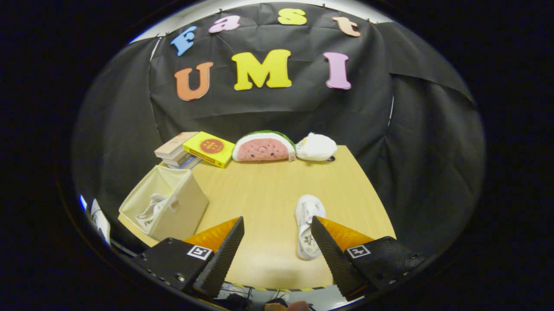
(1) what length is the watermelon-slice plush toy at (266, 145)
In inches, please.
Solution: 10.7
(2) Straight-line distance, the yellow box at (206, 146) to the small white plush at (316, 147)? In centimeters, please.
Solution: 53.7
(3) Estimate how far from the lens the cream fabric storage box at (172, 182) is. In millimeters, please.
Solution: 390
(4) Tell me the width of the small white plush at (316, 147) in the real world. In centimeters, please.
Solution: 19.4
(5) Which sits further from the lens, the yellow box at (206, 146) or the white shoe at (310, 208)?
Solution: yellow box
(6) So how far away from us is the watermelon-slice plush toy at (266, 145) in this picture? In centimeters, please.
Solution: 61.0
